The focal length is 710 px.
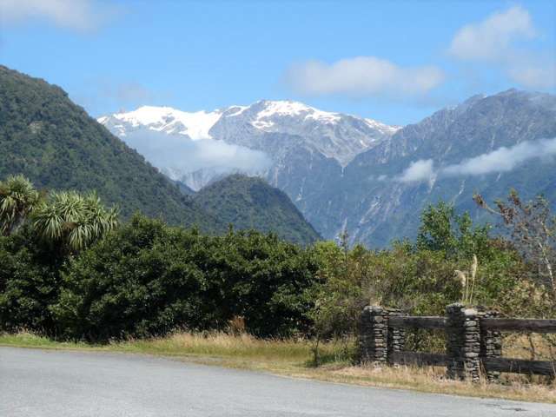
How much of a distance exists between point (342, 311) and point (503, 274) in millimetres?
5045

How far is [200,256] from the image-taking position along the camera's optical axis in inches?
1255

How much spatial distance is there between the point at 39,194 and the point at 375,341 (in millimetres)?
24837

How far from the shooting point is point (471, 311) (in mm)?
17641

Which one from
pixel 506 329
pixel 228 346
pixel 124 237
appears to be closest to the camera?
pixel 506 329

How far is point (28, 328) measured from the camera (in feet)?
115

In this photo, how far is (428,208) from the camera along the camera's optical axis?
57.3 meters

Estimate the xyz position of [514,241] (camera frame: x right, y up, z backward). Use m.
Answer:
(6.65, -0.92, -20.09)

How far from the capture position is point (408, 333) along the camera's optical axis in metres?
21.6

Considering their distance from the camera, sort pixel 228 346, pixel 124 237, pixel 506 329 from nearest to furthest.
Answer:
pixel 506 329
pixel 228 346
pixel 124 237

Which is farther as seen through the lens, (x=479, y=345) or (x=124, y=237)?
(x=124, y=237)

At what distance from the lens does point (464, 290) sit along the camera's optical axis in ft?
64.2

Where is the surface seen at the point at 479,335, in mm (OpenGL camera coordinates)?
(4966, -3129, -17578)

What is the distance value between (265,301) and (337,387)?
14.6 meters

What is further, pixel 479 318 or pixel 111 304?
pixel 111 304

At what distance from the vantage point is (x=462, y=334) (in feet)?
57.6

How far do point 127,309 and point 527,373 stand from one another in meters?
18.8

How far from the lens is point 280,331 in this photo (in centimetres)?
3023

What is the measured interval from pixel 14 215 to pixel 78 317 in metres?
9.17

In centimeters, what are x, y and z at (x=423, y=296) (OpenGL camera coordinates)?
(446, -271, -2194)

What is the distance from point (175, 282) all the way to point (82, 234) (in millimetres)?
6815

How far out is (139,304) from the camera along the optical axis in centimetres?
3086
